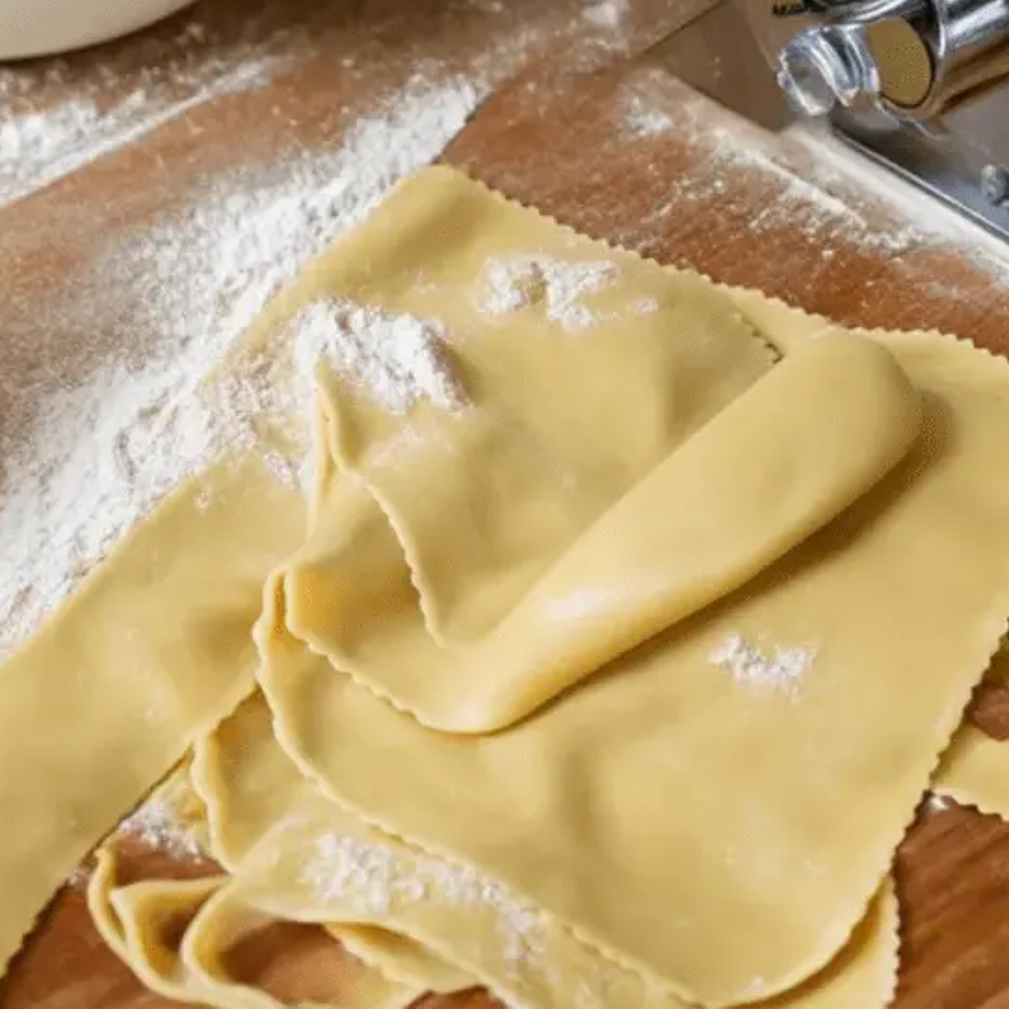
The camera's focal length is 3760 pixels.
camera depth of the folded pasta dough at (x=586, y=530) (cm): 97.6
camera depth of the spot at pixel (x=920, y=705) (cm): 94.5
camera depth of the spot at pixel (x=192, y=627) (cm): 96.0
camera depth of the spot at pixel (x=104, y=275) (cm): 107.4
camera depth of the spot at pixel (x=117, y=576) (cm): 97.5
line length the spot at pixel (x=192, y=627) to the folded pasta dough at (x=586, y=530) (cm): 10.5
